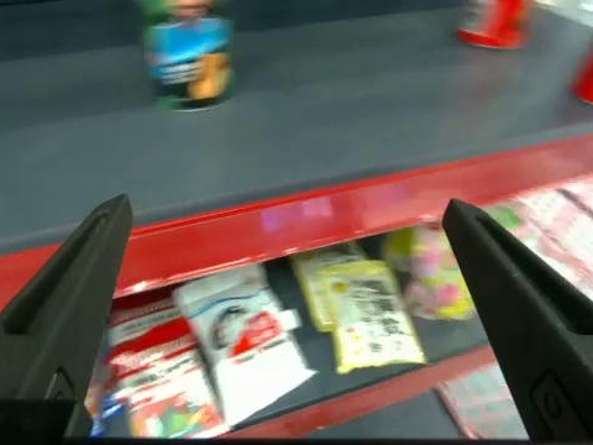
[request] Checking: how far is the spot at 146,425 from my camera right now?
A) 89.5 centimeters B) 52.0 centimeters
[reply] B)
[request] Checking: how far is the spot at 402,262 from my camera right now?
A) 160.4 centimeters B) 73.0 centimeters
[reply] B)
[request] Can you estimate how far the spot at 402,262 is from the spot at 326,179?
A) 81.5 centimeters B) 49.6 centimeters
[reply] B)
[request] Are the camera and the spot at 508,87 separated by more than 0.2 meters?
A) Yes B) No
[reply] A)
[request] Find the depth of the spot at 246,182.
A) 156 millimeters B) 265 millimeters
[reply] B)
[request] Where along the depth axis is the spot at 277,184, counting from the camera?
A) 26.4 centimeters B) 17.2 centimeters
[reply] A)
